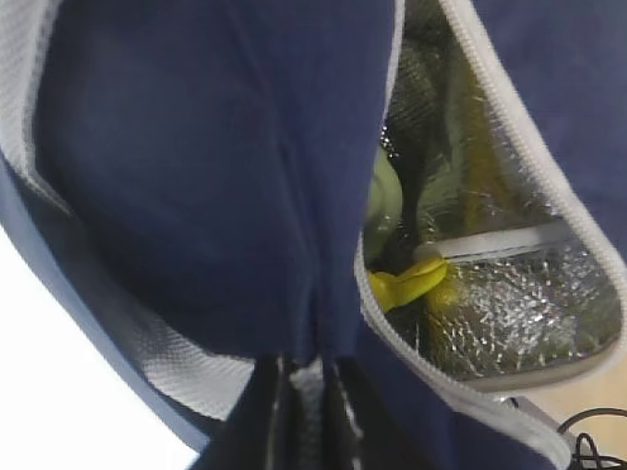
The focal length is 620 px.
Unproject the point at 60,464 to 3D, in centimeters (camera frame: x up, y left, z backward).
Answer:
(-9.6, 10.7, -26.0)

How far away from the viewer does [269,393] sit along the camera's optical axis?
0.323 feet

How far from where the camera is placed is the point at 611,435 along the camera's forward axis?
1435mm

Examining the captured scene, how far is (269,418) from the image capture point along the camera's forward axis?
9.1cm

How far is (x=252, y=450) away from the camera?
0.272 ft

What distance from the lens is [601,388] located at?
1415 millimetres

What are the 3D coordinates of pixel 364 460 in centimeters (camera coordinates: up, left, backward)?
(-2.9, -0.7, -8.1)

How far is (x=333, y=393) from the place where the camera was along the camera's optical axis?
0.10m

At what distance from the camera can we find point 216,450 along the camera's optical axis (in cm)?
8.4

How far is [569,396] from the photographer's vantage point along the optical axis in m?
1.38

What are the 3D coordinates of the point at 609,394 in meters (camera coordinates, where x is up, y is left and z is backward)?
(-0.358, -0.663, -1.423)

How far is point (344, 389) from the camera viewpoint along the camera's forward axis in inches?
3.88
